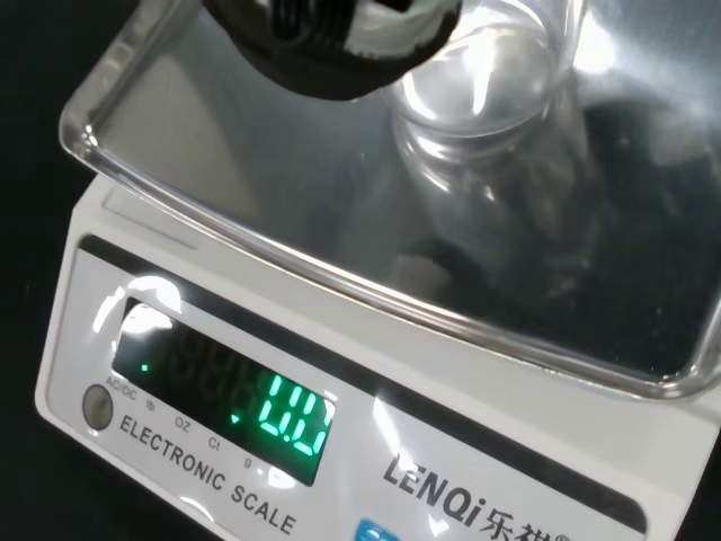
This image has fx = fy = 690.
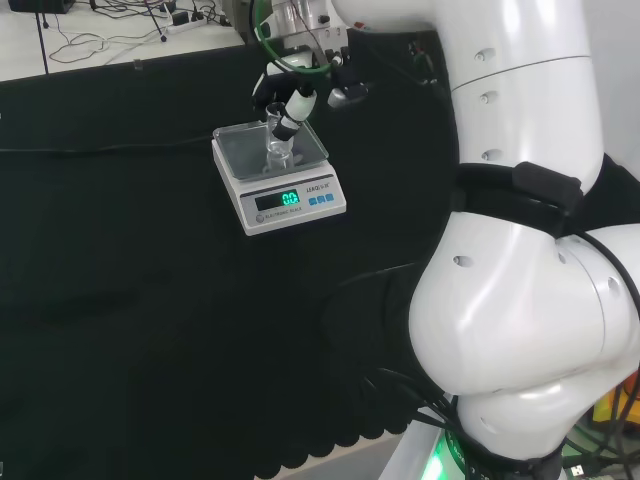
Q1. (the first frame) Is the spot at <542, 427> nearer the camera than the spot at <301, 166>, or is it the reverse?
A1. The spot at <542, 427>.

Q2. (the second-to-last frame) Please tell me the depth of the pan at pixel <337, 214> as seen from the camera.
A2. Around 18.5 cm.

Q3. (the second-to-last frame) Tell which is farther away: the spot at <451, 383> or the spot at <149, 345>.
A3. The spot at <149, 345>.

